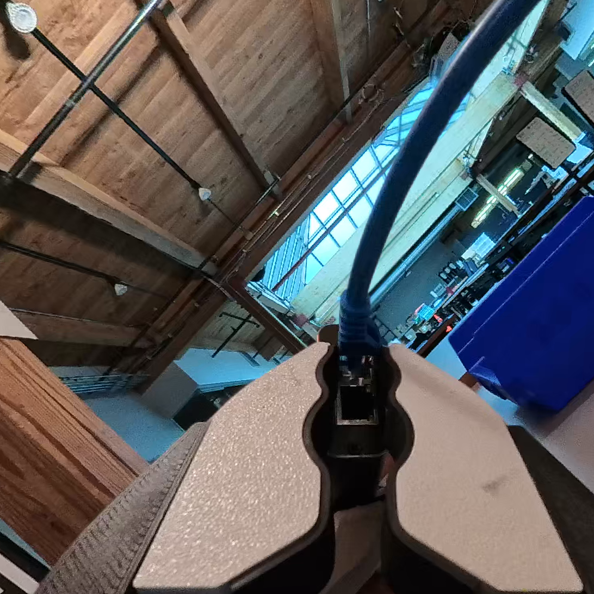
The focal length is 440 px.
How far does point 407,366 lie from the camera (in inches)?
4.32

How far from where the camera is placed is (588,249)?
34.2 centimetres

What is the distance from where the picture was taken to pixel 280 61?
14.989 ft

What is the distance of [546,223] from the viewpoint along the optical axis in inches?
132.51

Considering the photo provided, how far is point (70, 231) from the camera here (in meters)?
4.005

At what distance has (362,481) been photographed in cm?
13.4

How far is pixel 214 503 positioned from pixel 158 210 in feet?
15.967

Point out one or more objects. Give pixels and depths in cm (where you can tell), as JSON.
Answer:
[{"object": "blue ethernet cord", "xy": [457, 81]}, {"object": "switch", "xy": [353, 426], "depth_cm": 12.1}]

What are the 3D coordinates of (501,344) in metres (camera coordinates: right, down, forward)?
(0.175, 0.041, 0.350)

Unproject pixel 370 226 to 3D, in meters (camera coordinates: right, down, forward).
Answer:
(0.019, -0.016, 0.109)

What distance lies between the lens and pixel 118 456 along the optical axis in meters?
0.879

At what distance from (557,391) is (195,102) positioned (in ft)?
13.876

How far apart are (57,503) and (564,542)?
91.4cm

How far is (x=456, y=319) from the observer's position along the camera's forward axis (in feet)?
11.167
